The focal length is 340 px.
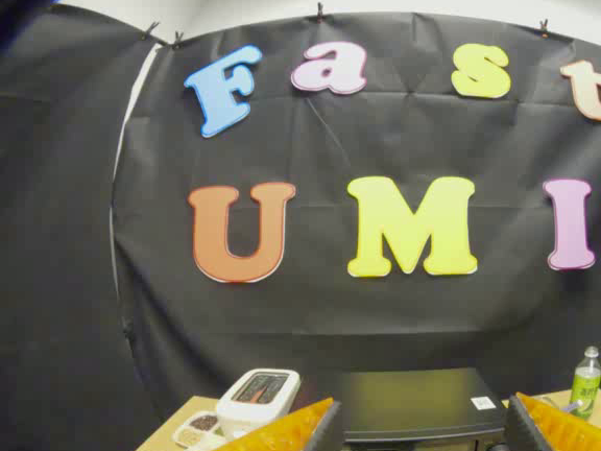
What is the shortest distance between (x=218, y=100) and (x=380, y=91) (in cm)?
53.2

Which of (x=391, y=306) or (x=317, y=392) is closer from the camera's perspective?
(x=317, y=392)

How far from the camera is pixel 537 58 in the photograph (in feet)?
2.859

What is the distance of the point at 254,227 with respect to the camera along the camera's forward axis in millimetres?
992

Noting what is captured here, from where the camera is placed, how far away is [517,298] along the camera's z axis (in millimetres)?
777

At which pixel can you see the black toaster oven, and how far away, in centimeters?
(412, 438), 32.7 centimeters

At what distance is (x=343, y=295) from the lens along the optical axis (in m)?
0.904

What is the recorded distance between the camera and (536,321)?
75.2cm

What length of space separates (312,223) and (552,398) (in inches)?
33.61

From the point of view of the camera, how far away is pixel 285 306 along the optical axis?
928mm

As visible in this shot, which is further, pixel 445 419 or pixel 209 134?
pixel 209 134

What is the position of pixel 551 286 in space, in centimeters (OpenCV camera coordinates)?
(69.6, 18.2, 75.5)

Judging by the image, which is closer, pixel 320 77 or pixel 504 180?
pixel 504 180

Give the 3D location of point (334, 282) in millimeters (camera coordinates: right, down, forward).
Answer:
(90, 176, 917)

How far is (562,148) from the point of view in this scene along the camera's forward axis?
811mm

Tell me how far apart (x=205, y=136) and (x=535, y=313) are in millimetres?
1200

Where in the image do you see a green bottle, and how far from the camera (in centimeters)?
(584,380), 43.8 centimeters

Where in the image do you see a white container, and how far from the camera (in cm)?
[258,400], 56.2 cm

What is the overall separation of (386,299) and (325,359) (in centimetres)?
26.0

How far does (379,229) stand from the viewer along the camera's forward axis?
3.038ft
